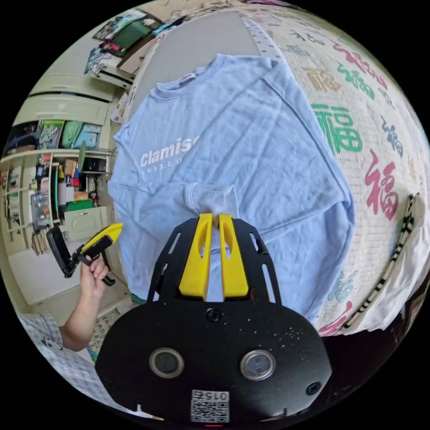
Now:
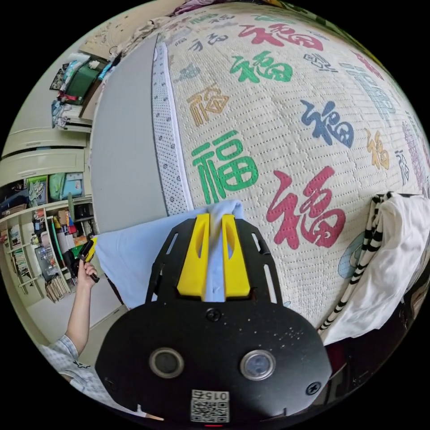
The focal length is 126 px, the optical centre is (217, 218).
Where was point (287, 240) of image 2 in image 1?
[373, 205]
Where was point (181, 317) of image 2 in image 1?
on the gripper
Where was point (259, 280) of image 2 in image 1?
on the gripper
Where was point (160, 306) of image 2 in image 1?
on the gripper
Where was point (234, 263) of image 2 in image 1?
moved
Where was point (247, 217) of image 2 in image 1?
[353, 174]
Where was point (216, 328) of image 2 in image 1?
on the gripper
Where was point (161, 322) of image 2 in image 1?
on the gripper
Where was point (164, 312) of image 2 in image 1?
on the gripper
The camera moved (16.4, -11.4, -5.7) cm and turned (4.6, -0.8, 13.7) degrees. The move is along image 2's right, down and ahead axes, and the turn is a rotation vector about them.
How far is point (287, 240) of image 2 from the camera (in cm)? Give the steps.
Match in image 1: (373, 205)
Lens distortion: too large to triangulate
Estimated depth ≈ 17.0 cm
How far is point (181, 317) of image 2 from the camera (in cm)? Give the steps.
Match in image 1: it moves with the camera, so can't triangulate
Estimated depth ≈ 4.3 cm
